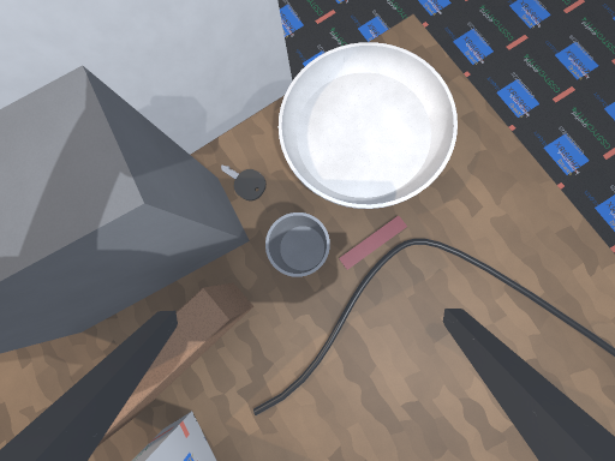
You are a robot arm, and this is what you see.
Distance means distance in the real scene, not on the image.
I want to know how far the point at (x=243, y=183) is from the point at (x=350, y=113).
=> approx. 11 centimeters
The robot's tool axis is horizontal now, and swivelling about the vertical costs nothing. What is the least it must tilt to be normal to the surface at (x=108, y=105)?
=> approx. 0°
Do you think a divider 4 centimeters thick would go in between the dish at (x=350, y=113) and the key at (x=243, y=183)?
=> no
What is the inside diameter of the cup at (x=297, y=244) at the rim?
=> approx. 4 centimeters
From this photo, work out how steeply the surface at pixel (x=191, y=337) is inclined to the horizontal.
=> approx. 0°
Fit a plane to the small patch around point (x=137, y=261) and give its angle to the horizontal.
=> approx. 90°
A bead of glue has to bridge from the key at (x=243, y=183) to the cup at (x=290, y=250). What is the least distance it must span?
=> approx. 4 centimeters
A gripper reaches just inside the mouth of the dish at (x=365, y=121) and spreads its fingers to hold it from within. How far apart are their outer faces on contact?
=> approx. 14 centimeters
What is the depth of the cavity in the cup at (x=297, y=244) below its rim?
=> approx. 4 centimeters
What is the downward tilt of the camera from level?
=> approx. 81°
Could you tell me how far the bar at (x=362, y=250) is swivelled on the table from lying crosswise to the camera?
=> approx. 35°
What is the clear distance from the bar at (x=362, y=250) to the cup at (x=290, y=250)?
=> approx. 1 centimeter
